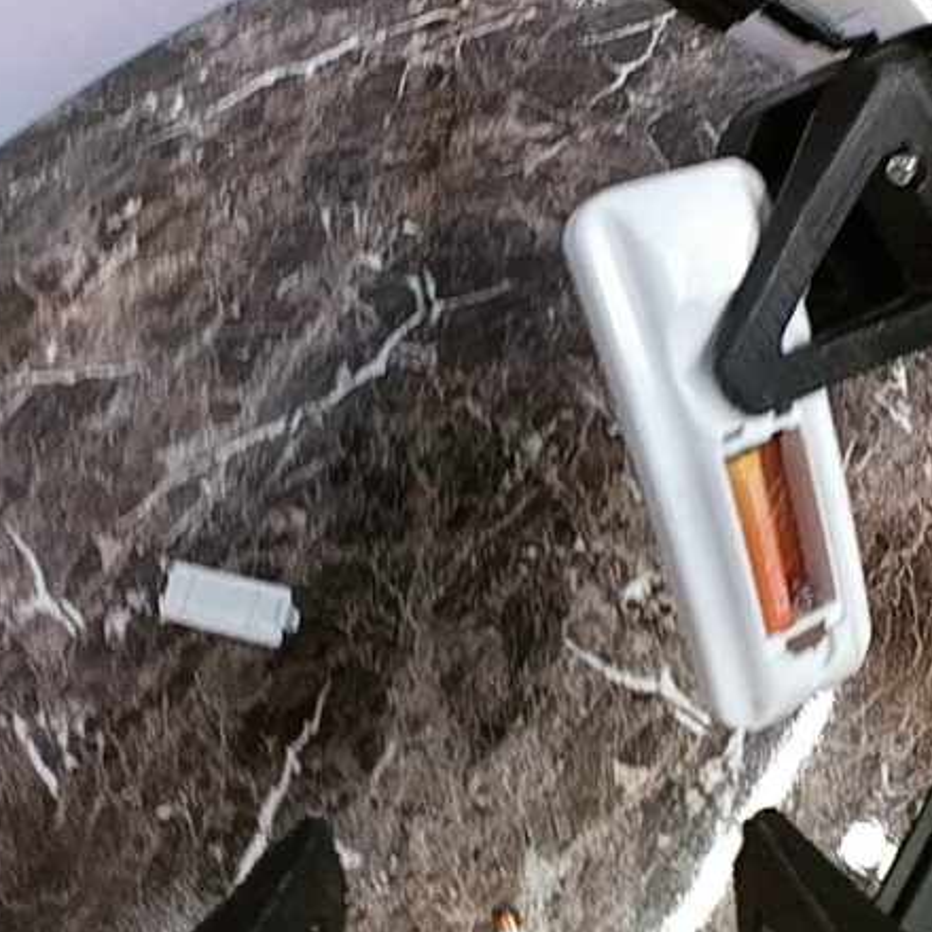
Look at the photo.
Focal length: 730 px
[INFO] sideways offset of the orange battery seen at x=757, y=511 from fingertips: Right by 4.8 cm.
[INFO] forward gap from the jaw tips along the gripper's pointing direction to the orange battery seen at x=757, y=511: 7.5 cm.
